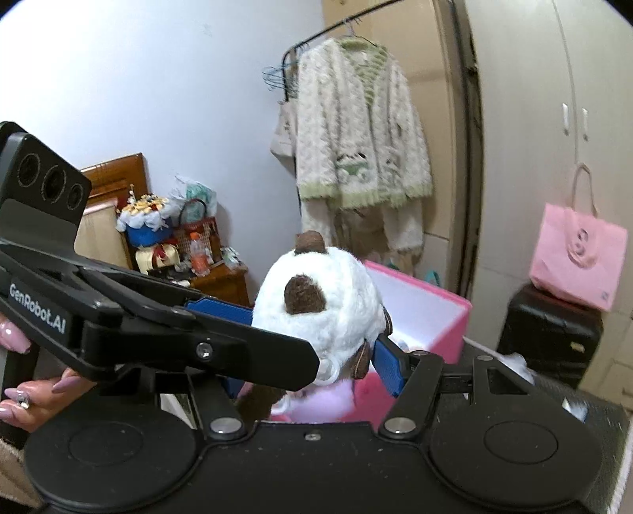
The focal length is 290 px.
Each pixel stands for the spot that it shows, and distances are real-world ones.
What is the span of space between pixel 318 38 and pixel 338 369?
153.6 cm

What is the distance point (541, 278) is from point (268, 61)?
155.8 centimetres

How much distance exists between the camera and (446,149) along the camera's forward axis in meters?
1.043

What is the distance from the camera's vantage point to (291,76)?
1.238 meters

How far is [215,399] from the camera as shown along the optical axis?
0.068m

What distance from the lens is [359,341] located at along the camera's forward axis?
12.9 centimetres

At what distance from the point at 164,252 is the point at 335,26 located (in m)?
1.167

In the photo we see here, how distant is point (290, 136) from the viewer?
1328 mm

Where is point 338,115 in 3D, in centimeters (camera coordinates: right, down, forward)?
(8.9, -54.1, 89.1)

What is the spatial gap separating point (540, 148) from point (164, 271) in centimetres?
146.1

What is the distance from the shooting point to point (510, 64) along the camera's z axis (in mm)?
622

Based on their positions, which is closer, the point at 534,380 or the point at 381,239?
the point at 534,380

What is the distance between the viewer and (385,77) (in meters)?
0.917

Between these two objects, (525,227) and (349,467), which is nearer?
(349,467)

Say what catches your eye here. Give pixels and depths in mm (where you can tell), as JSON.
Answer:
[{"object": "plush toy", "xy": [325, 301], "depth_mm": 123}, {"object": "cardigan", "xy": [356, 138], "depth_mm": 929}, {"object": "pink box", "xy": [455, 316]}]

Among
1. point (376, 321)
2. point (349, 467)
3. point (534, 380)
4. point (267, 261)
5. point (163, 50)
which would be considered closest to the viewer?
point (349, 467)

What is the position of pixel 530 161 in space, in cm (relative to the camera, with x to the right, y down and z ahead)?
(71.9, -37.7, 72.4)

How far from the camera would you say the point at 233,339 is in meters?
0.090
